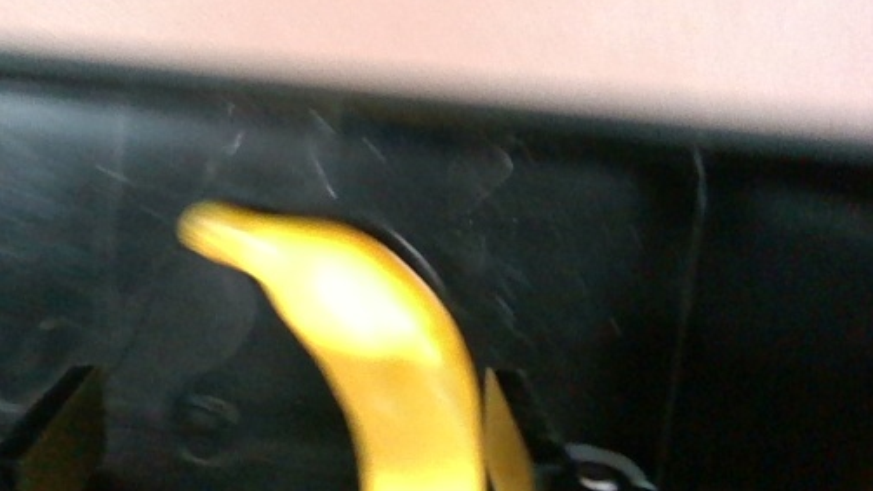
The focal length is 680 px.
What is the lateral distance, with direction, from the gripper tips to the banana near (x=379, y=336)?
Right by 2.2 cm.
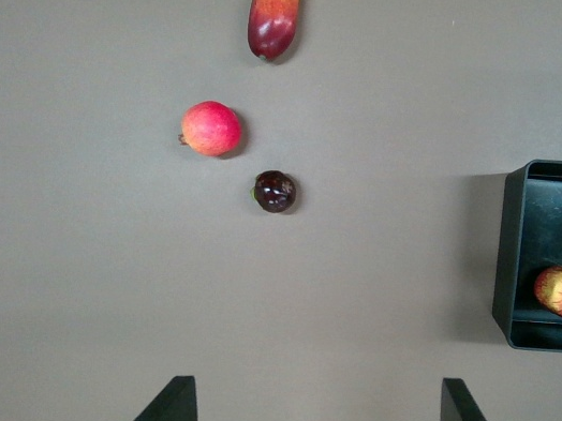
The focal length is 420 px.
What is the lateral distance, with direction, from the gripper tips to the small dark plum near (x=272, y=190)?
Left by 9.0 cm.
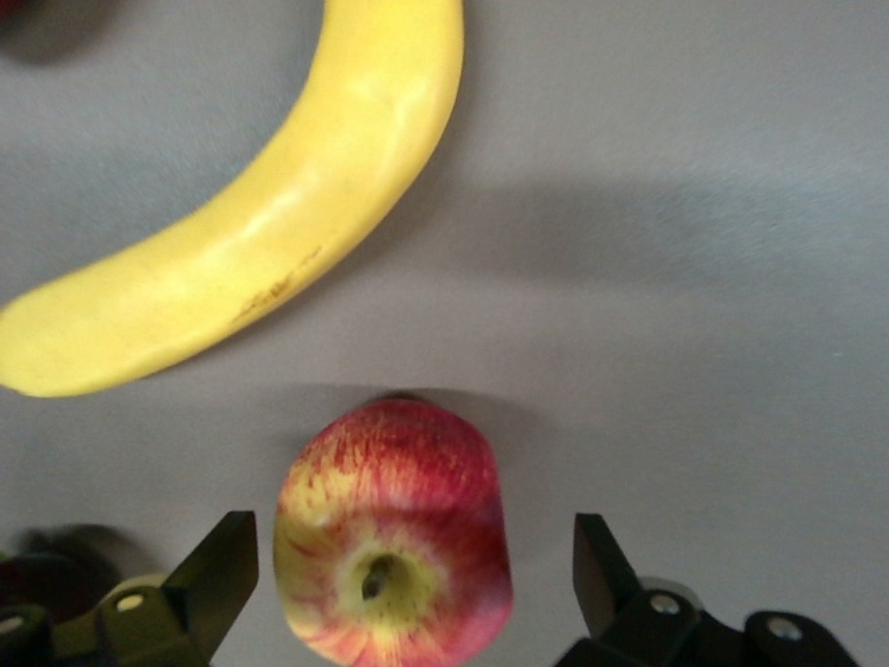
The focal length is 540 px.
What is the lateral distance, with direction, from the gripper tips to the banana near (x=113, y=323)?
Left by 8.1 cm.
